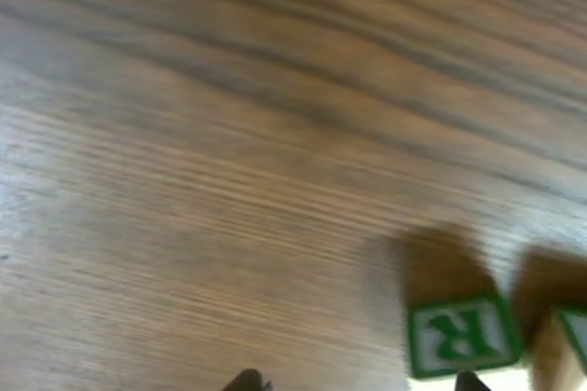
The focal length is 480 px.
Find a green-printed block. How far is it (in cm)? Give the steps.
Pixel: (464, 332)
Endpoints: (408, 344), (517, 328)
Apparent size = sqrt((517 - 408)^2 + (344 - 328)^2) = 110 px
Actual size: about 3.0 cm
Depth = focal length * actual size / apparent size = 480 * 3.0 / 110 = 13.1 cm
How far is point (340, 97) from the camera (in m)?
0.117
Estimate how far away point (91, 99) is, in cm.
11.9
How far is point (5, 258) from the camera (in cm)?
14.3
